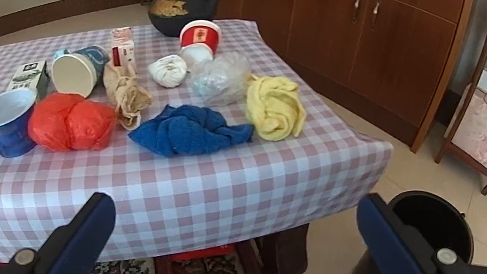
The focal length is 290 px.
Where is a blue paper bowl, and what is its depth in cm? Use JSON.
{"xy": [11, 109], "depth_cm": 29.5}
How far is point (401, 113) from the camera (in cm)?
105.0
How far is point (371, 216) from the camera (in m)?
0.092
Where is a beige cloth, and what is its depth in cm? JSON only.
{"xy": [125, 95], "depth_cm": 30.8}
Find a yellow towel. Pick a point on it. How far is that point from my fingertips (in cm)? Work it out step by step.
Where the fingertips would meet: at (232, 187), depth ~ 13.1 cm
Yellow towel: at (277, 111), depth ~ 31.2 cm
Forward = object depth - fingertip depth = 31.2 - 13.1 = 18.1 cm
Right of the fingertips ~ 4.8 cm
Down from the fingertips ~ -3.6 cm
Distance = sqrt(forward**2 + right**2 + down**2) = sqrt(18.1**2 + 4.8**2 + (-3.6)**2) = 19.1 cm
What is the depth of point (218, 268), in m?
0.527
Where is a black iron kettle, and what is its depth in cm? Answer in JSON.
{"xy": [175, 8], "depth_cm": 53.9}
